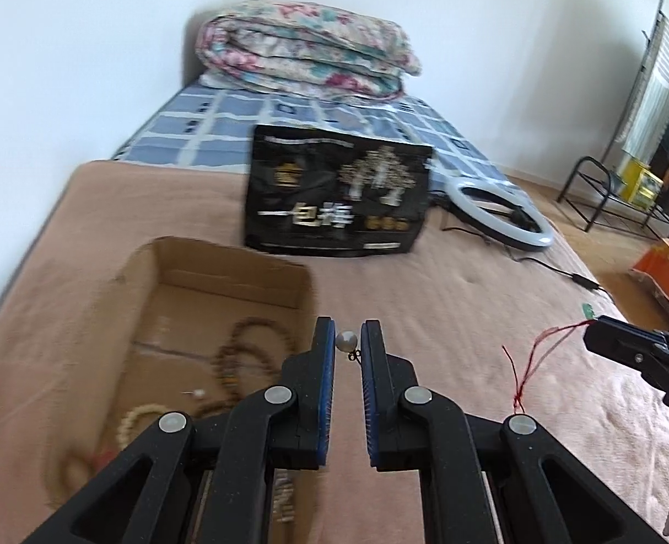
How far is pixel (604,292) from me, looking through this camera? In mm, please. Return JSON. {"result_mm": 528}
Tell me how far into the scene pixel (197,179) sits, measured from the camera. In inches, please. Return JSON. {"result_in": 19.0}
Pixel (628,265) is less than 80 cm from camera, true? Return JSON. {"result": false}
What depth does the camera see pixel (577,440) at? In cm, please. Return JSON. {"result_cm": 28.4}
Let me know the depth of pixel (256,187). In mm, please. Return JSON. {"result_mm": 362}
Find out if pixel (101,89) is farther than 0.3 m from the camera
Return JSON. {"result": true}
